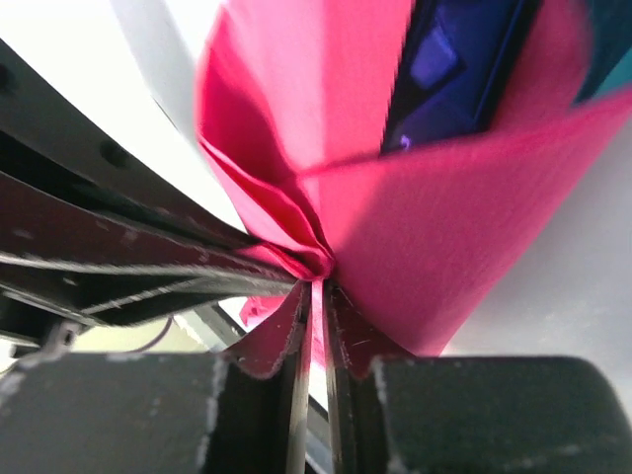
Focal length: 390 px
Q: distance between the surface at 286,369 and the dark blue utensils at 459,75? Round it. -> Measured point to point, the surface at 286,369 and the dark blue utensils at 459,75 are 6 cm apart.
Q: distance between the surface at 126,154 and the surface at 126,320? Round it. -> Measured point to point, the surface at 126,154 and the surface at 126,320 are 7 cm apart.
Q: distance between the surface at 409,337 and the surface at 446,291? Round it. -> Measured point to point, the surface at 409,337 and the surface at 446,291 are 3 cm apart.
Q: distance between the surface at 437,228 and the surface at 208,33? Round it. -> Measured point to point, the surface at 437,228 and the surface at 208,33 are 8 cm apart.
In this picture, how far from the camera is the dark blue utensils at 459,75? Round it. -> The range from the camera to the dark blue utensils at 459,75 is 6 cm.
Which has more distance from the camera: the surface at 437,228 or the surface at 126,154? -> Depth comparison of the surface at 126,154 and the surface at 437,228: the farther is the surface at 126,154.
the surface at 409,337 vs the surface at 126,320, which is further away -> Of the pair the surface at 409,337 and the surface at 126,320, the one farther out is the surface at 126,320.
